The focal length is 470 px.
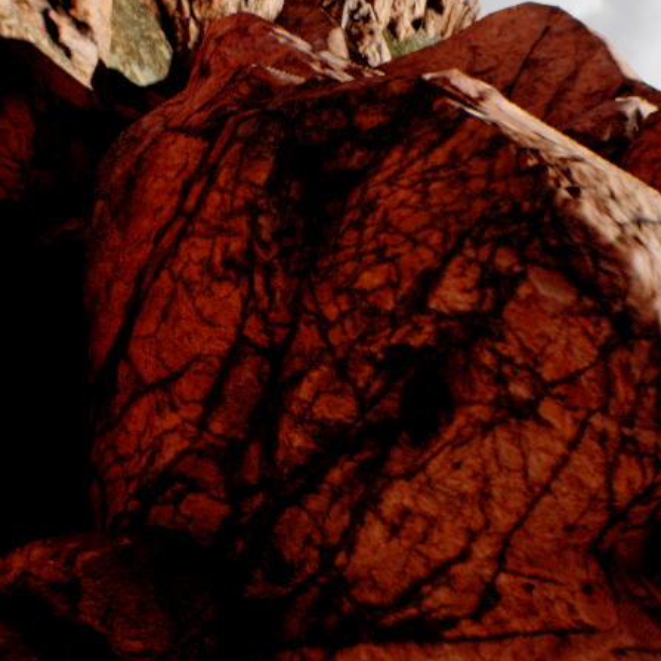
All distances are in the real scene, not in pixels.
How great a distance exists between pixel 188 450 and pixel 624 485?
7821 mm

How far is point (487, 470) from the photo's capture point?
8.31 meters

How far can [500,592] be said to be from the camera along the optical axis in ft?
28.3

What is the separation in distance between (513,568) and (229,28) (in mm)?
16294

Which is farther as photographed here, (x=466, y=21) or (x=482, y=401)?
(x=466, y=21)

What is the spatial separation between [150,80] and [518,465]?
2482 cm

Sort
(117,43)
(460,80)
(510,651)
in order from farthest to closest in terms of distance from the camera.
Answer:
(117,43), (460,80), (510,651)

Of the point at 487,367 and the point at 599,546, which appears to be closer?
the point at 487,367

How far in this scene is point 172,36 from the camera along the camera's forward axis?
26.6 meters

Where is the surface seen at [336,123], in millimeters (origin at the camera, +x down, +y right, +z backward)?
(-4402, 80, -10533)

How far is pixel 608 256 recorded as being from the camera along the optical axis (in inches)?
322

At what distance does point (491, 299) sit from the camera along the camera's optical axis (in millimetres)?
8000

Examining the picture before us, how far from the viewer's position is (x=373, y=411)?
8463mm

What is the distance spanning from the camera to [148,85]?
23676mm

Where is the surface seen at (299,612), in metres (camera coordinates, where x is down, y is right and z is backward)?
(6.13, -0.69, -9.81)

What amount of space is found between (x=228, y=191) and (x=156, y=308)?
3.07 m

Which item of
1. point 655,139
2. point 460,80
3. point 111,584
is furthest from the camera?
point 655,139

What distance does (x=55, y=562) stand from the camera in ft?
24.9

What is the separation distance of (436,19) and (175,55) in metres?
46.2

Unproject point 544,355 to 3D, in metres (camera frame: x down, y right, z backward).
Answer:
(0.45, 3.46, -7.99)

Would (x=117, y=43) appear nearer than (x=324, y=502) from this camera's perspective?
No

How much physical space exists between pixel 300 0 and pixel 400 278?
33.5m

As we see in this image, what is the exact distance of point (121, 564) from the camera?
7.81m
